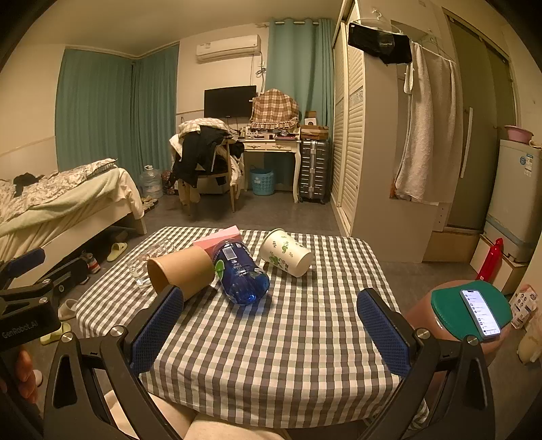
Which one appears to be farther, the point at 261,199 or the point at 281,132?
the point at 261,199

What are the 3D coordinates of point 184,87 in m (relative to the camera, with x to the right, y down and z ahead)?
(-1.256, -2.039, 2.342)

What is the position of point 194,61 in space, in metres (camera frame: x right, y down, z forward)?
(-1.096, -2.380, 2.146)

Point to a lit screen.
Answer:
(480, 313)

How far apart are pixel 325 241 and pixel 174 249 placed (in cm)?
35.5

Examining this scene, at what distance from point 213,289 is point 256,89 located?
2.64m

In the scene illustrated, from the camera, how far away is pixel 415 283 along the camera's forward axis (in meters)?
1.03

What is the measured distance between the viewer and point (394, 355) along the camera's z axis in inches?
2.38

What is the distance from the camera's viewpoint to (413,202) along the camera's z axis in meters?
1.05

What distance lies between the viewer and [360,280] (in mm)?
349

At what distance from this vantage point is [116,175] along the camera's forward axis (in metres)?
1.13

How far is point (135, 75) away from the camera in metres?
2.22

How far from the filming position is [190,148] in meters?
1.46

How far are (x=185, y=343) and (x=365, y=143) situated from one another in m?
1.14

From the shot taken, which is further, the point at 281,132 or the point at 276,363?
the point at 281,132

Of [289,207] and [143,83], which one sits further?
[143,83]

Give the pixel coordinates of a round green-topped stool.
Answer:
[451, 306]

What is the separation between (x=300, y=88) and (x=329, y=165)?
104.0 centimetres

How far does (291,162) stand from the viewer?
244.4cm
